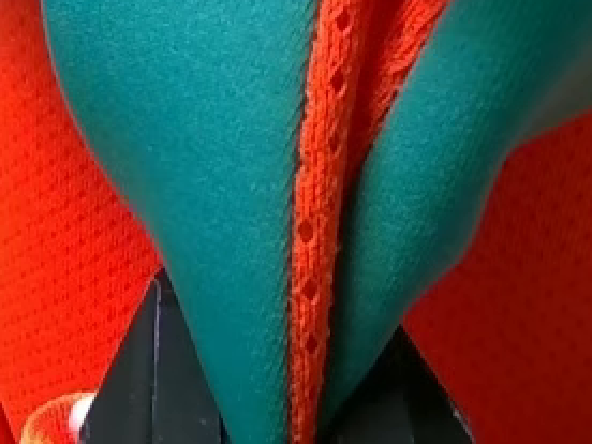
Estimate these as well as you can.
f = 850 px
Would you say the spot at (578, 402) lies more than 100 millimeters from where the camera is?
Yes
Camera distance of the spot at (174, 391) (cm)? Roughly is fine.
Approx. 9 centimeters
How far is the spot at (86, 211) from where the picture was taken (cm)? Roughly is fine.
Approx. 14 centimeters
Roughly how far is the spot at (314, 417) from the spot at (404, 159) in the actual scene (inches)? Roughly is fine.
Approx. 1 inch
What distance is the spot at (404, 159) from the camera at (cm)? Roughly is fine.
Approx. 8 centimeters
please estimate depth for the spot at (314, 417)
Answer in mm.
Approx. 86 millimeters
